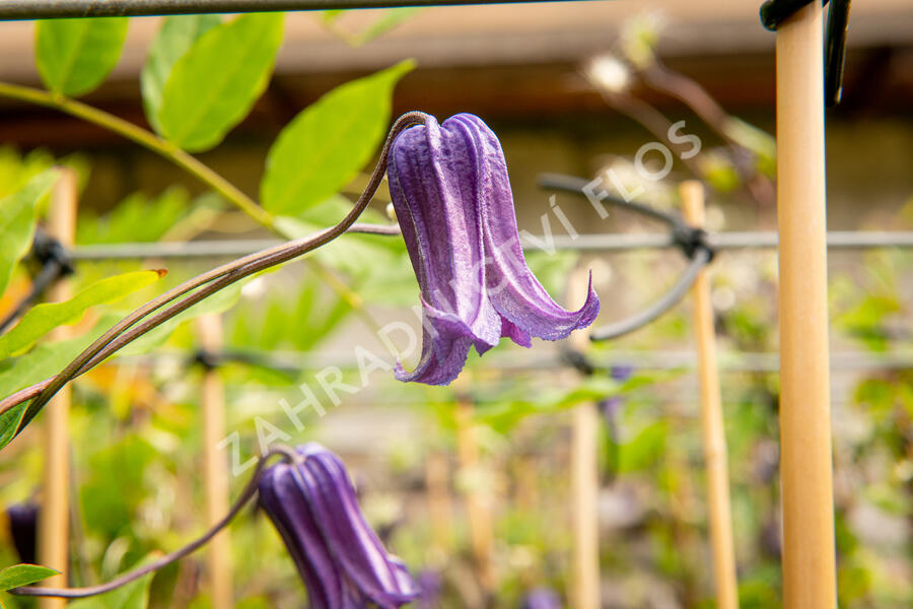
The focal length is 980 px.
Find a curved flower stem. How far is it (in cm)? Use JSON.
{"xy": [171, 555], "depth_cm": 19.6}
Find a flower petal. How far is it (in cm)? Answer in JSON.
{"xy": [507, 246], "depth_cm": 16.8}
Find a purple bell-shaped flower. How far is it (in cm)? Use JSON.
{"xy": [467, 248], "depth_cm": 16.5}
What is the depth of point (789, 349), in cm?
16.9
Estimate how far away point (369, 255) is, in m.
0.27
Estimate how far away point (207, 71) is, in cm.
22.7
